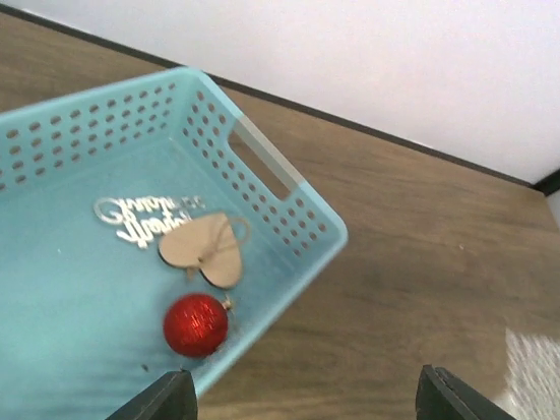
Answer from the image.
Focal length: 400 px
Which side, left or right, should the arm veer to deliberately nudge the red glitter ball?

Left.

If the screen darkens row by row starting at the bottom, which of the wooden heart or the red glitter ball goes dark first?

The red glitter ball.

If the robot must leave behind whichever item appears nearer the top of the photo, which of the wooden heart or the red glitter ball does it take?

The red glitter ball.

